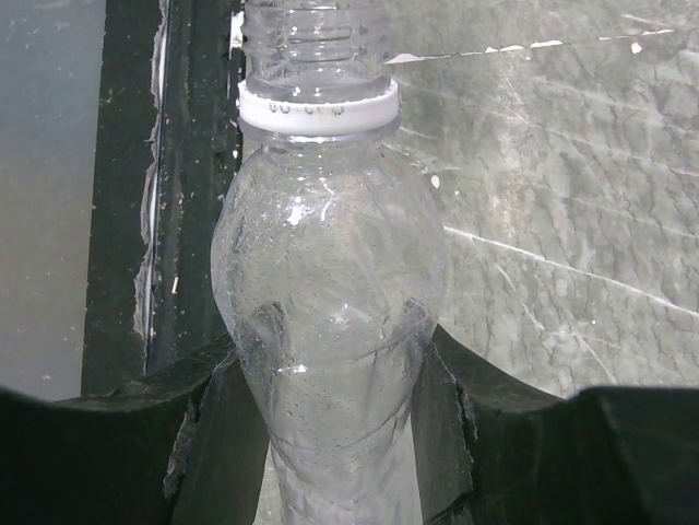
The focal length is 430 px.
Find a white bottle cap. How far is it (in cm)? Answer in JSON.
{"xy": [265, 114], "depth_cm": 7.5}
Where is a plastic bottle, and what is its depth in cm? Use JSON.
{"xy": [329, 254], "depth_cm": 8.3}
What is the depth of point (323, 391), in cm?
9.0
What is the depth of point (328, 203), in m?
0.081
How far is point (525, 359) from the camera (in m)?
0.249
